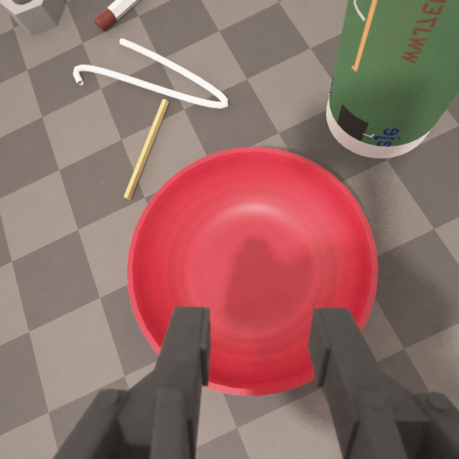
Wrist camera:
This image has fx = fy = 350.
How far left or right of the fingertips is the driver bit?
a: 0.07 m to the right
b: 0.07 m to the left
b
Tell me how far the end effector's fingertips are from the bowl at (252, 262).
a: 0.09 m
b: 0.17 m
a
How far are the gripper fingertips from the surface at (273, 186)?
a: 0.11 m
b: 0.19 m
a
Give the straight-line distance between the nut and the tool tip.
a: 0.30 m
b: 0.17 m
a
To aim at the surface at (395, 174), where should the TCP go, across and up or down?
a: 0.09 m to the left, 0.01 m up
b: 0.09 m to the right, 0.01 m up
b
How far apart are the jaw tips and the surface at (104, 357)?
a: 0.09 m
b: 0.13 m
b
